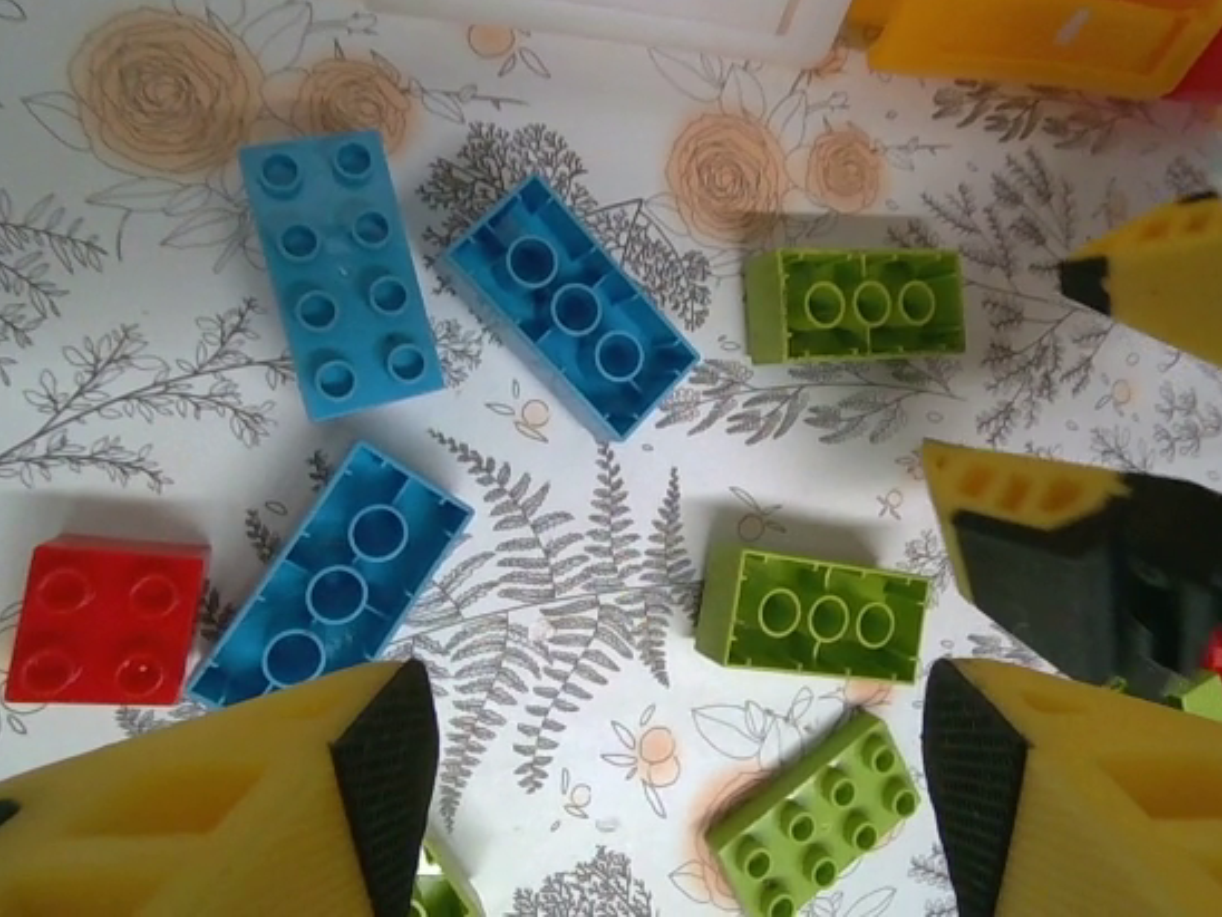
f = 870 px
If the green brick near x=777, y=614 were moved slightly leftward in the frame, would it get farther from the blue brick near x=335, y=594 in the image? Answer: no
Turn this picture upside down. Is the blue brick near x=335, y=594 then on the right or left of the green brick near x=777, y=614? Answer: right
